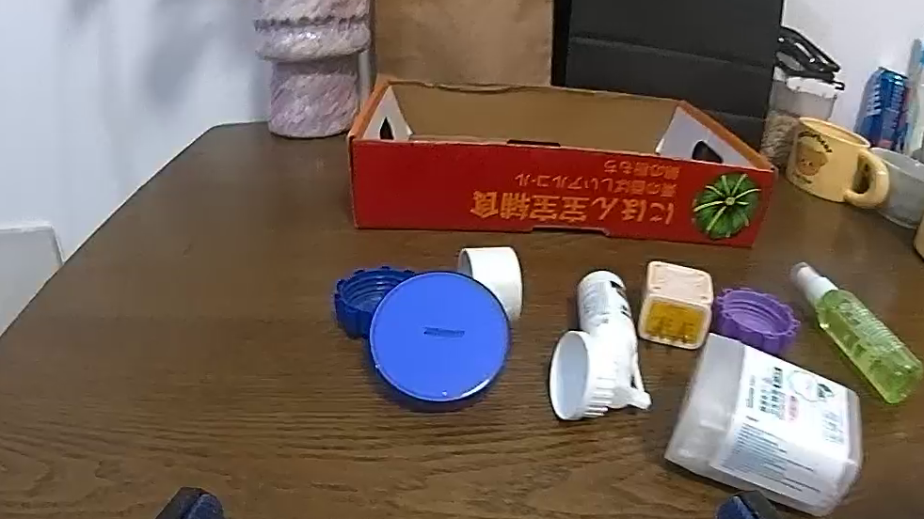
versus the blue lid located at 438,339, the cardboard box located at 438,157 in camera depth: farther
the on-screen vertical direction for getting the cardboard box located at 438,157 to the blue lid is down
